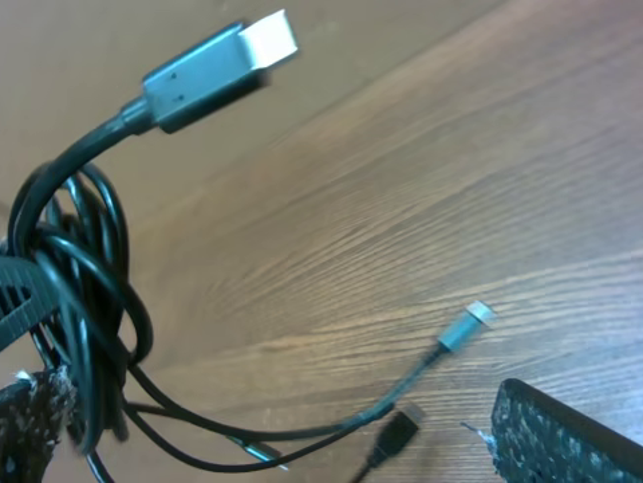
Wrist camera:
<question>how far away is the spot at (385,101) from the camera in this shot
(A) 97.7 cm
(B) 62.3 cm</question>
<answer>B</answer>
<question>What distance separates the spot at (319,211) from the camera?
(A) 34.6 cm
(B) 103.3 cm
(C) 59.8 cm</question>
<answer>C</answer>
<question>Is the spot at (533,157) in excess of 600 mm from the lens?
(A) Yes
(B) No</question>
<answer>B</answer>
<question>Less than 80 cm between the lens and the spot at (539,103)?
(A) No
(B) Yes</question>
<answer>B</answer>
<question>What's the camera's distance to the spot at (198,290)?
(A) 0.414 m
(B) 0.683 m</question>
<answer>B</answer>
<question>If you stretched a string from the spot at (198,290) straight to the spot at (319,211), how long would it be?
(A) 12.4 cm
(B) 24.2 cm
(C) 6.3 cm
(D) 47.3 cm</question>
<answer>B</answer>
